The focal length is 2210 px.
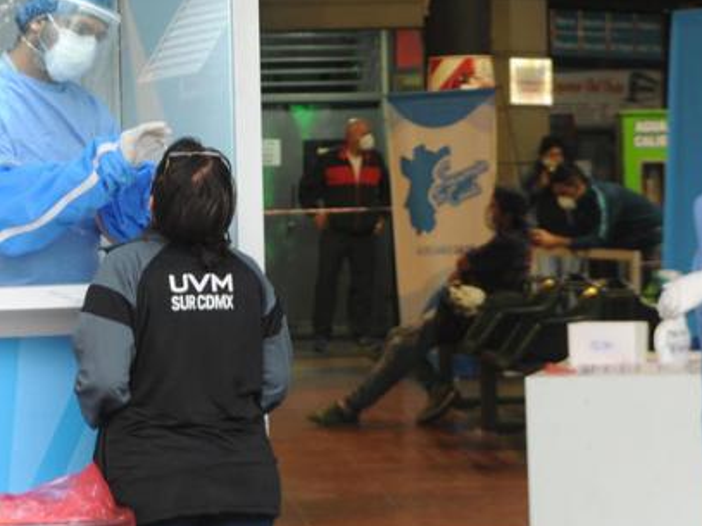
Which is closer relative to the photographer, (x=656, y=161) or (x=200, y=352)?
(x=200, y=352)

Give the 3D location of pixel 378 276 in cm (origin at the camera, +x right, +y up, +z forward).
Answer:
(20, -10, 1646)

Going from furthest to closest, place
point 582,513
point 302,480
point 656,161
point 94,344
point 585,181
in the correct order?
1. point 656,161
2. point 585,181
3. point 302,480
4. point 582,513
5. point 94,344

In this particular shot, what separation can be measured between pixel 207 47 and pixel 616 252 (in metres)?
7.51

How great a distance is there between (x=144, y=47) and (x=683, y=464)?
206 cm

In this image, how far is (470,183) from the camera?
14314mm

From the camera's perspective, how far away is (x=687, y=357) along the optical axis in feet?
22.0

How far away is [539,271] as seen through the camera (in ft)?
47.1

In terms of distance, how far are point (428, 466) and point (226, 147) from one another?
5294mm

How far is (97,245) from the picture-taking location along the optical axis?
6.01 m

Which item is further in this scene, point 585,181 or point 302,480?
point 585,181

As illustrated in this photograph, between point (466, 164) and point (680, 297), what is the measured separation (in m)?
8.64

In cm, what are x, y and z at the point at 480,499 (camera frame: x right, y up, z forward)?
(57, -105, 999)

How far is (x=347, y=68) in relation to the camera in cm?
1771

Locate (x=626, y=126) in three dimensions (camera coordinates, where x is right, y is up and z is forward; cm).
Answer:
(217, 107, 1752)

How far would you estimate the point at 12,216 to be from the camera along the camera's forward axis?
575cm

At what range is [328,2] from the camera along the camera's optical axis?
17.6 metres

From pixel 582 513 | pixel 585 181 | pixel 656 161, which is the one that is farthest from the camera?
pixel 656 161

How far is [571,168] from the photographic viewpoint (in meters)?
13.7

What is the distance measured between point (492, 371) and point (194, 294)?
6737 mm

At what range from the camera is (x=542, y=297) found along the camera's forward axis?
11876 mm

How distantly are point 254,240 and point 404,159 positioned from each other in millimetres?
8623
